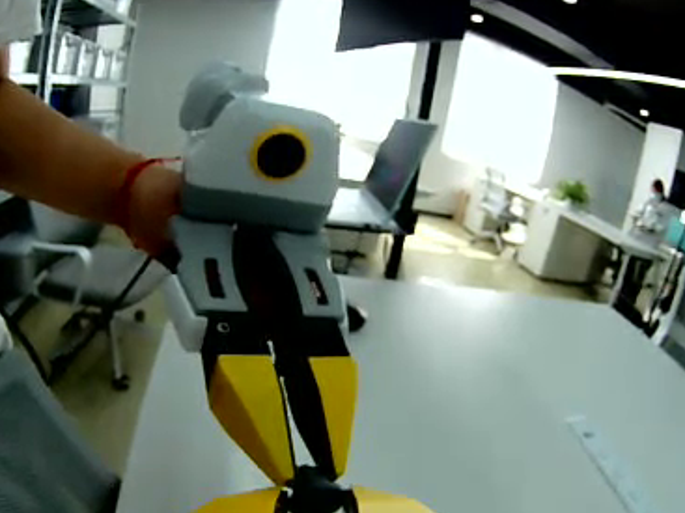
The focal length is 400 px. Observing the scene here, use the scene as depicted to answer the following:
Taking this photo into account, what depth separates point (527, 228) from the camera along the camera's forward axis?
3.923 meters

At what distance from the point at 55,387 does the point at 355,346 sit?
1.327 m

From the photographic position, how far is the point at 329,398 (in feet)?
0.456

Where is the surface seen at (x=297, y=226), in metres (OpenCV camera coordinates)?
(-0.023, -0.016, 0.207)

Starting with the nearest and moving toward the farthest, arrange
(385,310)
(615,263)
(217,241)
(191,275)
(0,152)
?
1. (191,275)
2. (217,241)
3. (0,152)
4. (385,310)
5. (615,263)

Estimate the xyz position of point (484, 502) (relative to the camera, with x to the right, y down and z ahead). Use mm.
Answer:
(155, 249, 336)

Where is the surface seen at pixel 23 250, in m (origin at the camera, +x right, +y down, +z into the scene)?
(-1.436, -0.073, 1.374)

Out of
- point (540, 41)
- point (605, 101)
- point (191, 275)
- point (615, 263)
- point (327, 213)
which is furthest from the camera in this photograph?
point (605, 101)

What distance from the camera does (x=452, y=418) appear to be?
0.459 meters

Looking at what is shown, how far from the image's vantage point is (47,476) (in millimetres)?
210

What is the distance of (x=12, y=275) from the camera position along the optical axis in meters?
1.361

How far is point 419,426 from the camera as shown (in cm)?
43.8

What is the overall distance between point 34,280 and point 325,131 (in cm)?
152.3

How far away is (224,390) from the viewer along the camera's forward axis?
0.417ft

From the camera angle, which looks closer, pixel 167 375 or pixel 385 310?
pixel 167 375

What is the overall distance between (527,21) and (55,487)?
4876 millimetres

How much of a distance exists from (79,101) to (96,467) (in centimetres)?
294.0

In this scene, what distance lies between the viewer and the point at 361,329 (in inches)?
24.76

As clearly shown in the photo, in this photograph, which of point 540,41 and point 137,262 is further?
point 540,41

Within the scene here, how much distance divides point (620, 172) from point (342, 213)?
6266mm

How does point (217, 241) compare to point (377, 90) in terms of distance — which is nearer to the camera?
point (217, 241)

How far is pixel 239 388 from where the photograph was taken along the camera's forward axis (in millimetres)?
125

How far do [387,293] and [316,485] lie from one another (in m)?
0.675
